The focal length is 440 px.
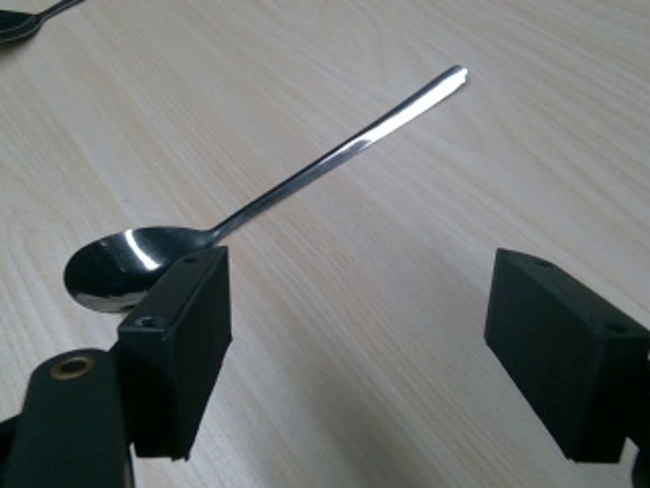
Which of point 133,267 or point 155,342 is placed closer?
point 155,342

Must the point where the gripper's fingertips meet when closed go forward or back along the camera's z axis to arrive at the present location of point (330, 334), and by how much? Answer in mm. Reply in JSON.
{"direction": "forward", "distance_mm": 41}

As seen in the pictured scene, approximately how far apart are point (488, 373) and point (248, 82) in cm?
16.0

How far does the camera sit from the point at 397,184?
17.8cm

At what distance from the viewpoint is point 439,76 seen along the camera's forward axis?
0.658 feet

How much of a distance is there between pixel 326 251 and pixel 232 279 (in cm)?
3.6

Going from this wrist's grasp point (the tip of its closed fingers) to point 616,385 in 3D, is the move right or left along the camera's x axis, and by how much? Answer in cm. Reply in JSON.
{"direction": "right", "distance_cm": 3.9}

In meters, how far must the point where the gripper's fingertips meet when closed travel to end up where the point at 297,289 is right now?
0.052

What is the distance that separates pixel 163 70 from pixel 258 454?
0.178 metres

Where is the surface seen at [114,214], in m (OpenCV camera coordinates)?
(-0.086, -0.012, 0.179)

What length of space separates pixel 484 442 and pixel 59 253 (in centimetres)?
16.8

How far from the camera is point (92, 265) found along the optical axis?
151mm

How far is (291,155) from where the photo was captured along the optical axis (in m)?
0.186

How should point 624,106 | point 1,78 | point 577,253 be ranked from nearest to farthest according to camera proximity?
point 577,253, point 624,106, point 1,78

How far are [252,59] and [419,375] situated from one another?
162 millimetres

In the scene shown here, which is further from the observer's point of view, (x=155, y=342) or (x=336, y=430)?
(x=336, y=430)

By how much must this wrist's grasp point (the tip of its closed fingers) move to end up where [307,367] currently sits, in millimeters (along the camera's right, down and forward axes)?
(-12, 35, 36)

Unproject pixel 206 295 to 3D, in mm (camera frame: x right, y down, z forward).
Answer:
(-23, 10, 83)

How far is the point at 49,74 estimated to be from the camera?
0.216m

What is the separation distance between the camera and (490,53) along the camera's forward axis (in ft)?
0.674

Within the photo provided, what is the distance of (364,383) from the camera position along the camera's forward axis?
14.6 cm

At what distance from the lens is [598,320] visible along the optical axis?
72 mm

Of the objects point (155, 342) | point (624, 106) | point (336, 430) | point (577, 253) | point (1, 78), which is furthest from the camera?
point (1, 78)

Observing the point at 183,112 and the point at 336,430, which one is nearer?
the point at 336,430

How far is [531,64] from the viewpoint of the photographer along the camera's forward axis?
20.1 cm

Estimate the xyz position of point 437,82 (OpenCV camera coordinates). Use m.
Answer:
(0.051, -0.073, 0.199)

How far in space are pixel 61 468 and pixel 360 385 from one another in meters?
0.108
